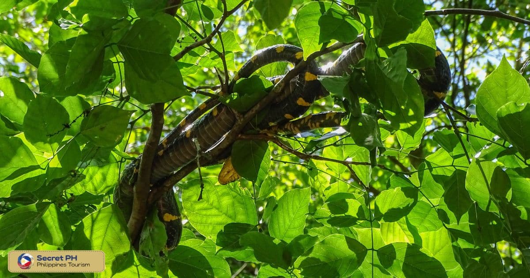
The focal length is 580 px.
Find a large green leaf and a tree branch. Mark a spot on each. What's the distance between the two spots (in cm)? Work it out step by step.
Large green leaf: at (216, 206), depth ≈ 83.1 cm
Tree branch: at (145, 172), depth ≈ 82.4 cm
Offset across the image ≈ 11.3 cm
Depth offset = 83.1 - 82.4 = 0.7 cm
Straight-line distance = √(offset across the image² + depth offset²) = √(11.3² + 0.7²) = 11.3 cm
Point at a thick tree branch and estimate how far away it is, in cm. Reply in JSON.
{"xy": [238, 126], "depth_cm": 79.2}
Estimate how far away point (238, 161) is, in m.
0.786
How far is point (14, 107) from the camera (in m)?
0.756
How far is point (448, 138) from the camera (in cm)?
78.4
